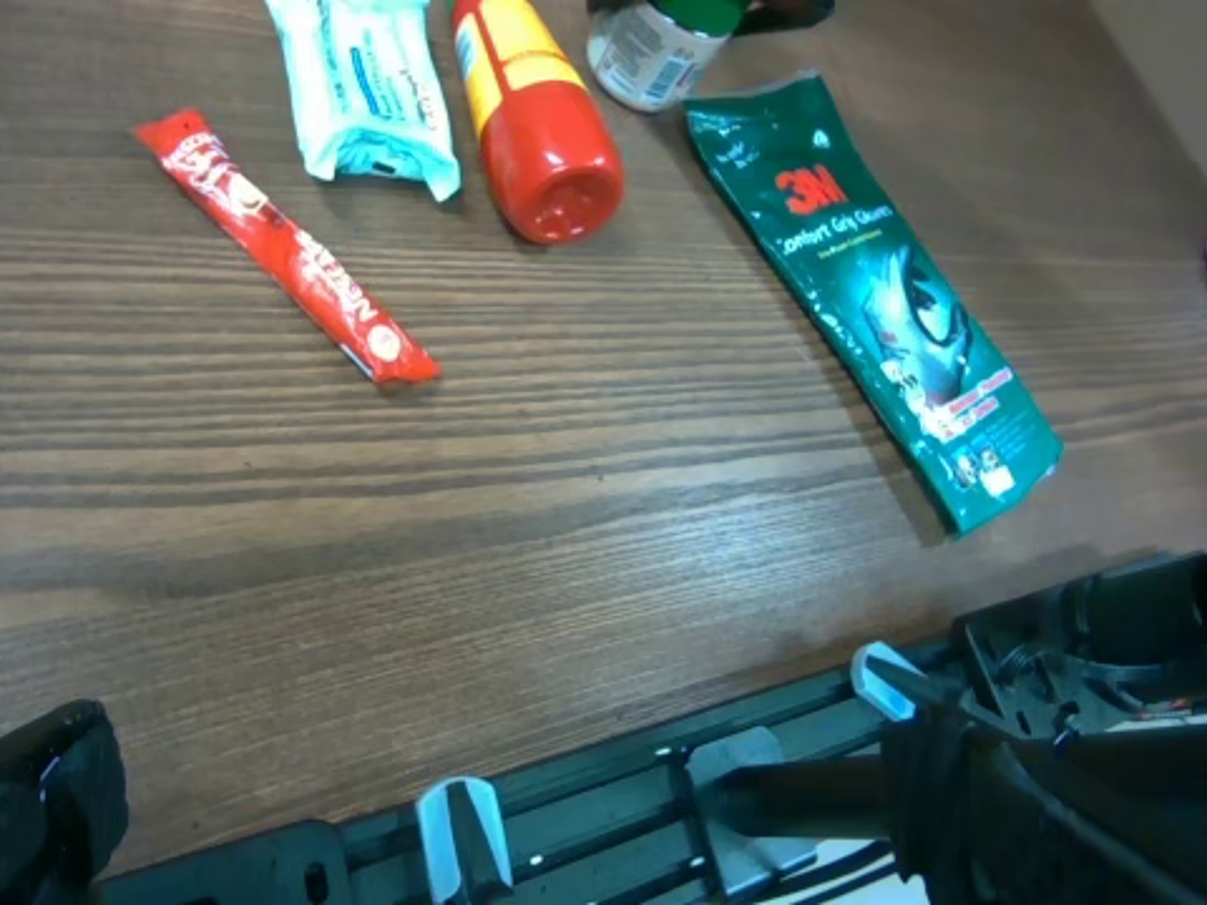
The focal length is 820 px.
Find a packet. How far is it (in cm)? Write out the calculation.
Position in the image: (956, 411)
Edge pixels: (745, 97), (1014, 503)
Size in pixels = sqrt((1014 - 745)^2 + (503 - 97)^2) = 487 px
Physical size: about 28.5 cm
Depth = focal length * physical size / size in pixels = 820 * 28.5 / 487 = 48.0 cm
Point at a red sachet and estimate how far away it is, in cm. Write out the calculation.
Position in the image: (297, 262)
Edge pixels: (163, 121), (409, 380)
Size in pixels = sqrt((409 - 163)^2 + (380 - 121)^2) = 357 px
Physical size: about 14.6 cm
Depth = focal length * physical size / size in pixels = 820 * 14.6 / 357 = 33.5 cm
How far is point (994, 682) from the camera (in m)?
0.371
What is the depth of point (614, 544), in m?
0.355
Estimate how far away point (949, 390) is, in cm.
46.0
